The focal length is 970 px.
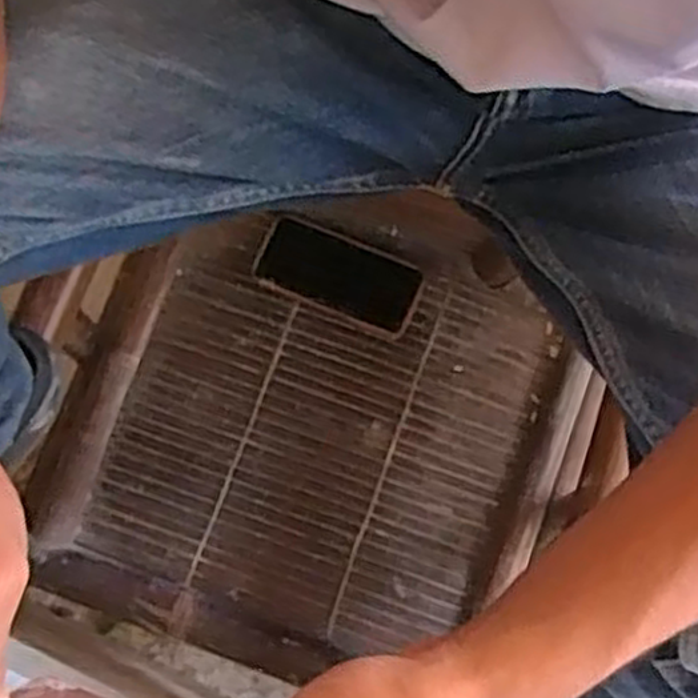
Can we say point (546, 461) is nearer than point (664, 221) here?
No

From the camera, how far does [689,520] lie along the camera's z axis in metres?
0.308

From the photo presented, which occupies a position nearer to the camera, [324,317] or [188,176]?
[188,176]

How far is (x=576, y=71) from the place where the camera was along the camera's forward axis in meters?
0.447

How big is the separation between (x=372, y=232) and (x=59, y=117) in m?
0.623

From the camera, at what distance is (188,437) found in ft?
3.234

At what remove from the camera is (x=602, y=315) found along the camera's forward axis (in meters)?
0.465

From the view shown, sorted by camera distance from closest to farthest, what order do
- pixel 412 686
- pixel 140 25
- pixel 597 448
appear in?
pixel 412 686 < pixel 140 25 < pixel 597 448

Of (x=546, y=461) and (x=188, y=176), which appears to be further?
(x=546, y=461)

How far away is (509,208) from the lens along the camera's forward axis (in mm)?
530

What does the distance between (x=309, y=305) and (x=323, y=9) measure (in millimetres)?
536

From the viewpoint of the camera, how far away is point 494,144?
50.5 centimetres

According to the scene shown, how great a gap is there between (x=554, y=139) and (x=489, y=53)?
65mm

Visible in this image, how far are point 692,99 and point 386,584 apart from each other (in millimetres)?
605

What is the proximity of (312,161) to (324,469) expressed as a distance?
0.527 m

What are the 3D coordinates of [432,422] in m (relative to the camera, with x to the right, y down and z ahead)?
(0.086, 0.077, 0.987)

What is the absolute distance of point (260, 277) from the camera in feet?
3.339

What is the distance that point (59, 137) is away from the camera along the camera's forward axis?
0.434 m

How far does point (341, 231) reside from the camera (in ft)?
3.408

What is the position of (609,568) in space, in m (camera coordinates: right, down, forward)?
(0.084, 0.071, 0.307)

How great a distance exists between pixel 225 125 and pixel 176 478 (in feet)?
1.860

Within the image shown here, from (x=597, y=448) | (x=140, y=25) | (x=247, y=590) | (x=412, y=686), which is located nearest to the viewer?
(x=412, y=686)

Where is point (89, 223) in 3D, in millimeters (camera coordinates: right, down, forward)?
(-123, -59, 470)
